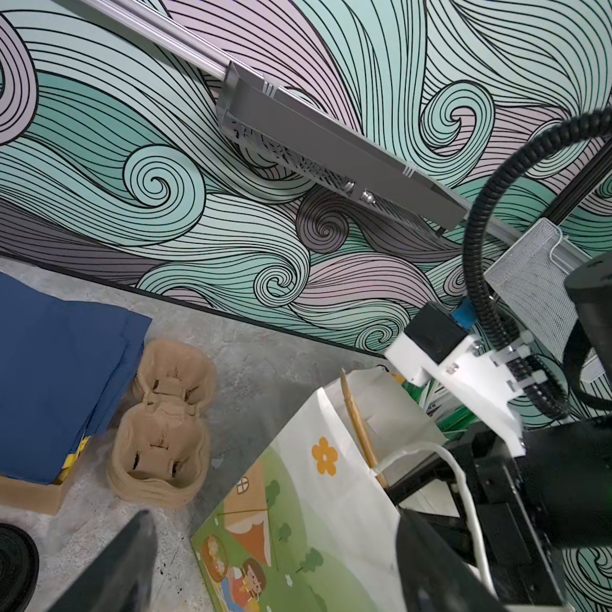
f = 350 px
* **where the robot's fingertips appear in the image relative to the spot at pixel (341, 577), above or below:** above
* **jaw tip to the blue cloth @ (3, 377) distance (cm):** 41.9
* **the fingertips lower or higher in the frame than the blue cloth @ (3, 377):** lower
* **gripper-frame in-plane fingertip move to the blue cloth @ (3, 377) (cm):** left by 29.6 / down by 13.6
